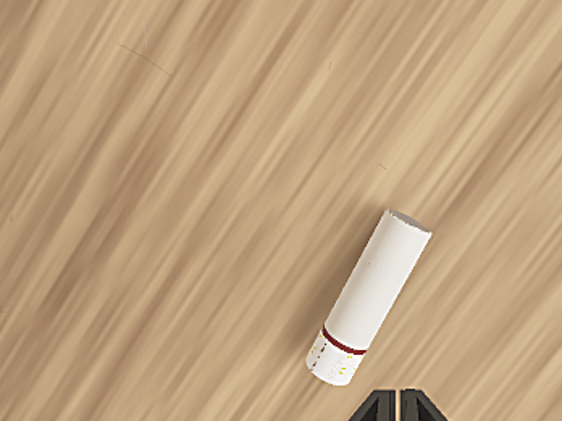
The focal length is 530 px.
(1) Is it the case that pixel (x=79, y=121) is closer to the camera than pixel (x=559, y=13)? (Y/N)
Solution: N.
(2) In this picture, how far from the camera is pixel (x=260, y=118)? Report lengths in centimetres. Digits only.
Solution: 15.4
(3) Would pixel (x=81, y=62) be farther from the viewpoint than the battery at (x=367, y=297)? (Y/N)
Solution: Y.
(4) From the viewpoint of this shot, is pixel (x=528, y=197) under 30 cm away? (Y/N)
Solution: Y.
